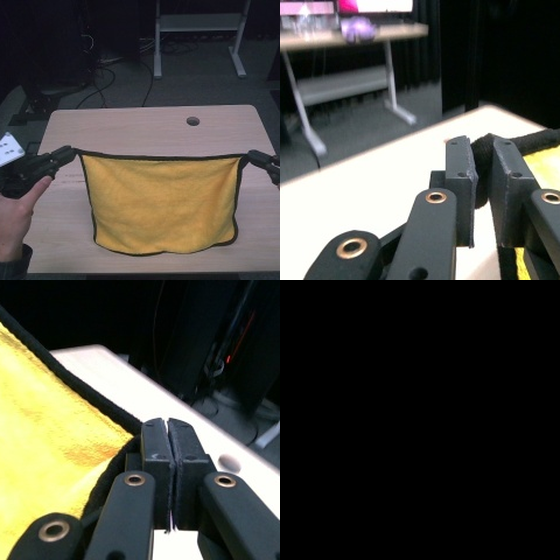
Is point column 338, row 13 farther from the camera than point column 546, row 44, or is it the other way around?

point column 338, row 13

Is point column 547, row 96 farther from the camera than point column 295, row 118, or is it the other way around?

point column 295, row 118

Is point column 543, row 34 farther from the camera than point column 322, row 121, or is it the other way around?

point column 322, row 121

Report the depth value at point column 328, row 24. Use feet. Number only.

5.6

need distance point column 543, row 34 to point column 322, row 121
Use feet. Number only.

6.1

